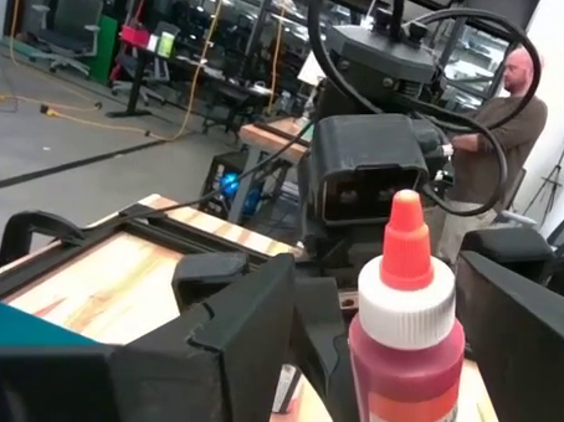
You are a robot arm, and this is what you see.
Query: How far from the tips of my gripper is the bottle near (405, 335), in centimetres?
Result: 1.8 centimetres
